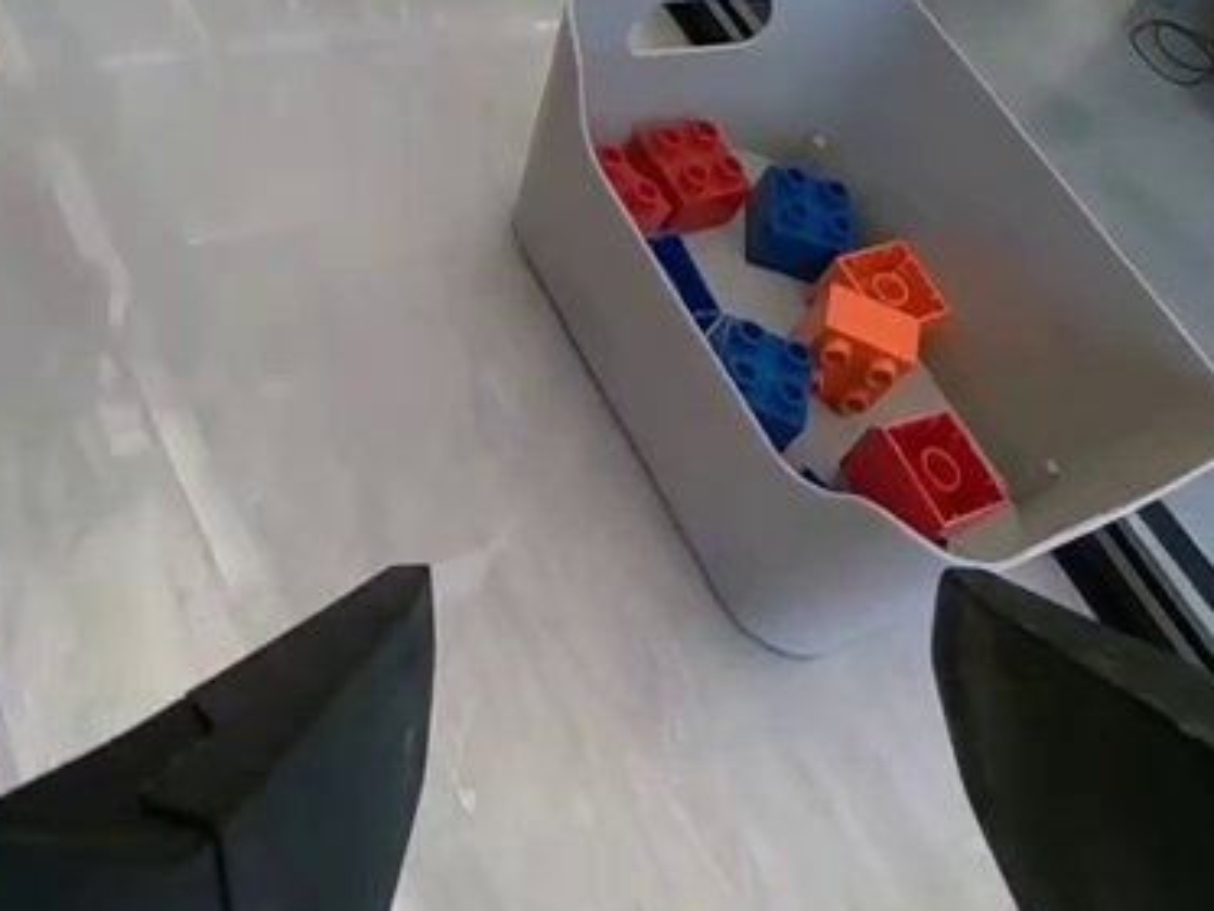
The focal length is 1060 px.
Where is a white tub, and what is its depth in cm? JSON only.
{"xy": [971, 346], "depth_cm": 35.7}
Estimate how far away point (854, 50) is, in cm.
36.3
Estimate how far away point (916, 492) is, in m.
0.278
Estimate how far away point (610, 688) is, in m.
0.276
